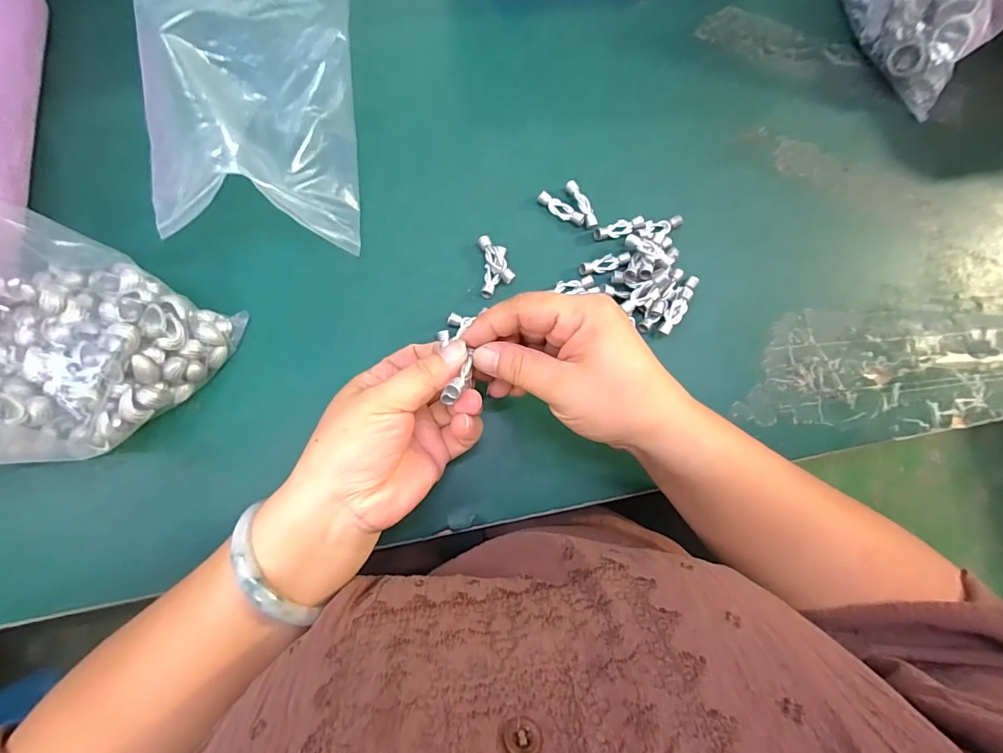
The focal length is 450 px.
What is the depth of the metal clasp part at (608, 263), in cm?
32.6
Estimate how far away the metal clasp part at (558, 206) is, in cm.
33.2
